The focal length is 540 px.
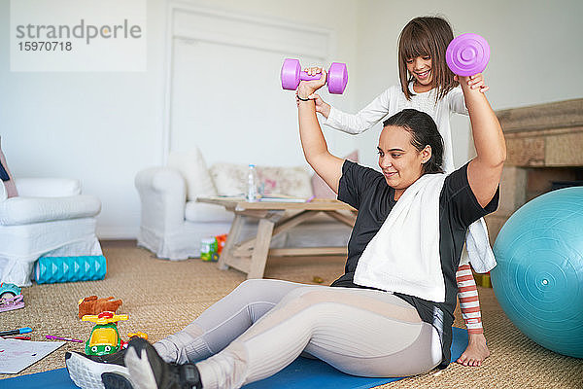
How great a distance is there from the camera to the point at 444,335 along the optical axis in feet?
4.73

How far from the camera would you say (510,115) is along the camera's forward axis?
12.3ft

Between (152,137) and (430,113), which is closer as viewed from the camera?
(430,113)

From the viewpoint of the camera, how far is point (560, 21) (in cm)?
359

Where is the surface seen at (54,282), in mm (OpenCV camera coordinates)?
(-1269, 472, 2879)

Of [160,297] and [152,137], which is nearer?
[160,297]

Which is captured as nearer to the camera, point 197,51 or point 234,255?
point 234,255

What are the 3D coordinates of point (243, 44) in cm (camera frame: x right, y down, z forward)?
(-48, -151, 541)

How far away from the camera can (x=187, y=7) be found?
5.09 metres

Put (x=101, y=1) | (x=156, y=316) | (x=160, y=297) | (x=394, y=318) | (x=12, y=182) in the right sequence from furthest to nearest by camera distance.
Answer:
1. (x=101, y=1)
2. (x=12, y=182)
3. (x=160, y=297)
4. (x=156, y=316)
5. (x=394, y=318)

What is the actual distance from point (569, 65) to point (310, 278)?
7.18ft

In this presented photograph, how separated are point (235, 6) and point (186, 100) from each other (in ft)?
3.51

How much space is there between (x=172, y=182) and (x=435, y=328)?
2.75 meters

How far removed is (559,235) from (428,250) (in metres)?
0.57

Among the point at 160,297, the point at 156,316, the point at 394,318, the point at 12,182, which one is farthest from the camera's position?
the point at 12,182

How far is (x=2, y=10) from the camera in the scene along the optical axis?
14.7ft

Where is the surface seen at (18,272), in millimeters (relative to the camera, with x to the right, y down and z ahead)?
(-1403, 403, 2764)

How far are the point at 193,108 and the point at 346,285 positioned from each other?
402 centimetres

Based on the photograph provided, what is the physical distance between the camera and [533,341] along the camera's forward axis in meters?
1.99

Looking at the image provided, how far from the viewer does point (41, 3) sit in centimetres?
456

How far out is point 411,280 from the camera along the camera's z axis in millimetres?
1438

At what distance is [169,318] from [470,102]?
4.84 feet

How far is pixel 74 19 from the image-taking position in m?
4.68
